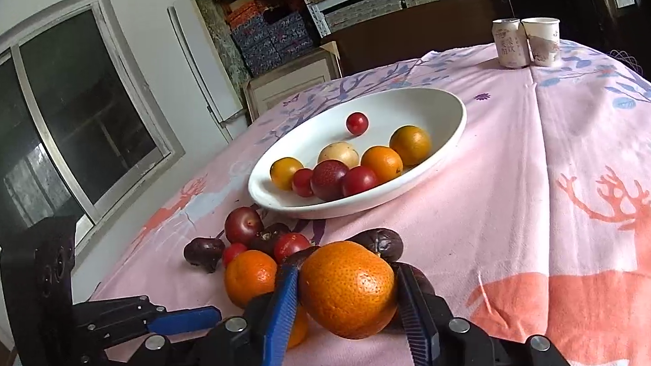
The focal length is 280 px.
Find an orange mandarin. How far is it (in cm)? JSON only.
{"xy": [347, 292], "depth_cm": 10.4}
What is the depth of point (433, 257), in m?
0.179
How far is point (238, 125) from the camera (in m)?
1.617
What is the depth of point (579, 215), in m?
0.146
